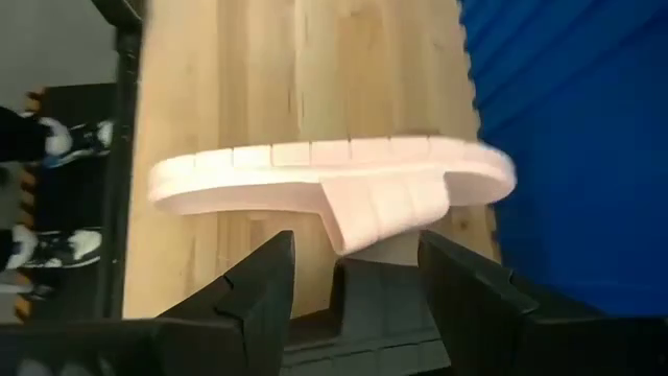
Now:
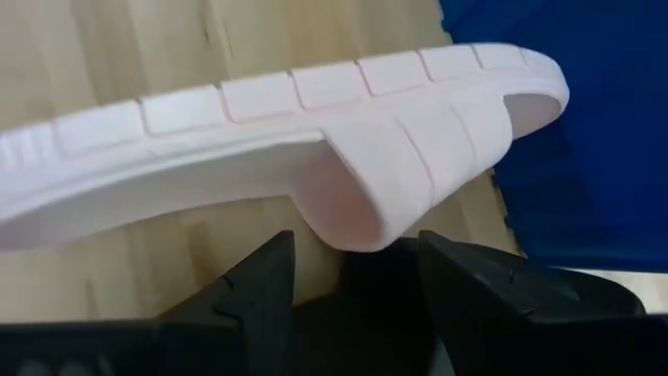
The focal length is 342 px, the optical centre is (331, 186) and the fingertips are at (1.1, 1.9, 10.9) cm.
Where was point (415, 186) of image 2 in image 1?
[365, 221]
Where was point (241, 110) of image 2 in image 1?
[279, 160]
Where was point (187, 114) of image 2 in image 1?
[252, 159]
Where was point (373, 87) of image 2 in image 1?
[354, 157]
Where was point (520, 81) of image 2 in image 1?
[459, 164]
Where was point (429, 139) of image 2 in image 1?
[381, 193]
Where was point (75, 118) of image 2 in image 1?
[204, 153]
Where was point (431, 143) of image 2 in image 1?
[382, 196]
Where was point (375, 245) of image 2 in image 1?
[341, 253]
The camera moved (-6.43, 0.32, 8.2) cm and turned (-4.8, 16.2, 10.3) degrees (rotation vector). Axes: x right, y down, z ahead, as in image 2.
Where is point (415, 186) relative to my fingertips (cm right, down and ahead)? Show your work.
Same point in image 1: (365, 221)
Lens distortion: small
Without the rotation = (365, 221) rotated by (4.8, -16.2, -10.3) degrees = (271, 194)
Parallax in x = 271 - 415 = -144 px
Pixels from centre = 271 - 331 = -60 px
Depth = (focal length · move right - pixels from centre · move ahead) / parallax = (342 · (-6.43) - (-60) · 8.2) / (-144) = (-2199.06 - (-492)) / (-144) = -1707.06 / (-144) = 11.9 cm
Right of the camera = (x - centre x) · depth / focal length = (415 - 331) · 11.9 / 342 = 2.9 cm
Down from the camera = (y - centre y) · depth / focal length = (186 - 186) · 11.9 / 342 = 0.0 cm
Offset = (right, down, depth) - fingertips = (2.9, 0.0, 11.9) - (1.1, 1.9, 10.9) = (1.8, -1.9, 1.0) cm
Would the fingertips close on that exact spot? no
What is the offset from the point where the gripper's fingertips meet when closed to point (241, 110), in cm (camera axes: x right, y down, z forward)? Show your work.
Same point in image 1: (279, 160)
Lens distortion: small
Without the rotation = (279, 160) rotated by (4.8, -16.2, -10.3) degrees = (165, 147)
Parallax in x = 165 - 241 = -76 px
Pixels from centre = 165 - 331 = -166 px
Depth = (focal length · move right - pixels from centre · move ahead) / parallax = (342 · (-6.43) - (-166) · 8.2) / (-76) = (-2199.06 - (-1361.2)) / (-76) = -837.86 / (-76) = 11.0 cm
Right of the camera = (x - centre x) · depth / focal length = (241 - 331) · 11.0 / 342 = -2.9 cm
Down from the camera = (y - centre y) · depth / focal length = (110 - 186) · 11.0 / 342 = -2.4 cm
Offset = (right, down, depth) - fingertips = (-2.9, -2.4, 11.0) - (1.1, 1.9, 10.9) = (-4.0, -4.3, 0.1) cm
Would the fingertips close on that exact spot? no
